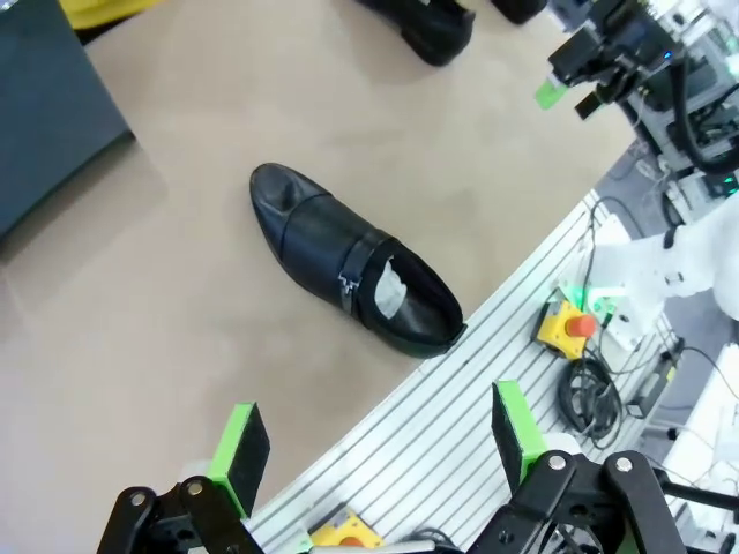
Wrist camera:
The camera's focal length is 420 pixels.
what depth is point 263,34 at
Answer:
47.1 centimeters
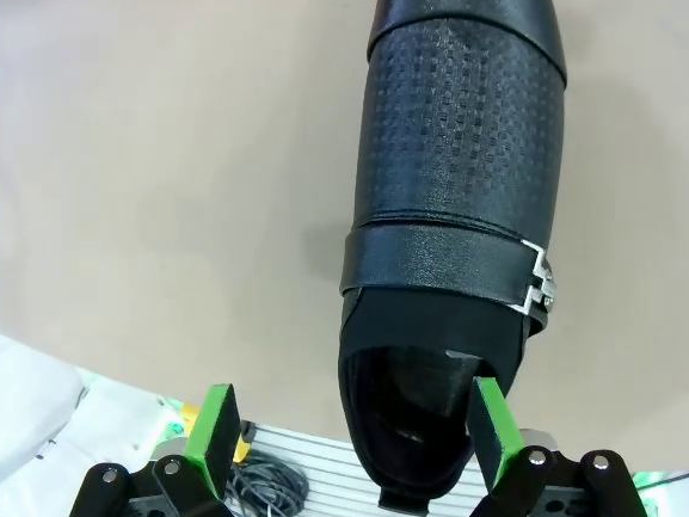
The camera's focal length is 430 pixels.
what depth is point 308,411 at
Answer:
30.5 centimeters
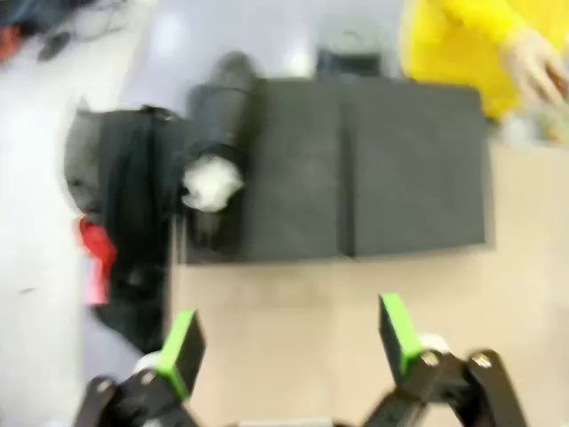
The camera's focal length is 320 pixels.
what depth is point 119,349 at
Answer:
129.6 centimeters
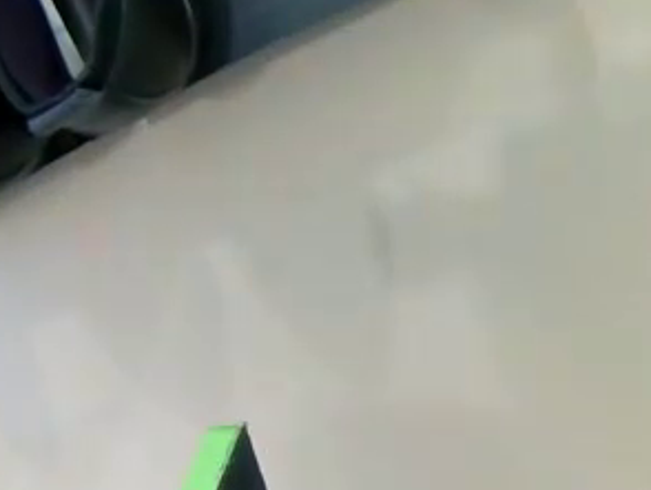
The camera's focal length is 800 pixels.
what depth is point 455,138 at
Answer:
36.9 centimeters
